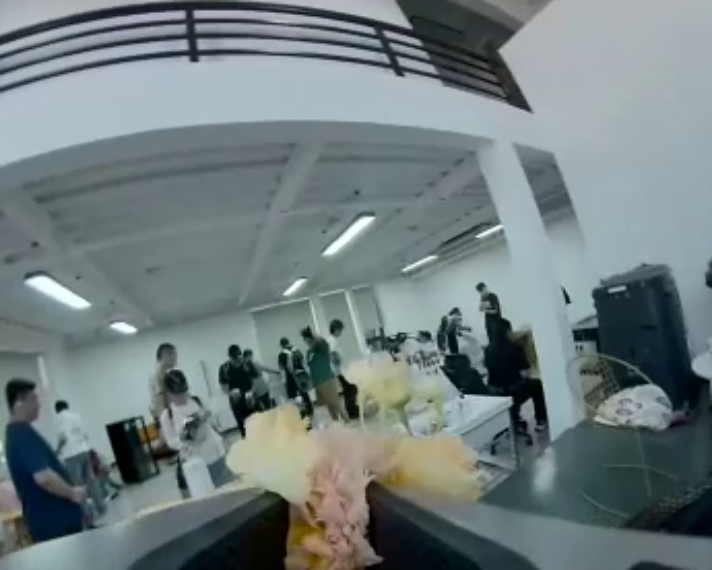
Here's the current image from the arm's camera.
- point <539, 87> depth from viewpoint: 2.74 meters
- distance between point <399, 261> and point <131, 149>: 3.97 meters
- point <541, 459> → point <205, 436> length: 2.38 meters
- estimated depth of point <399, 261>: 4.84 meters
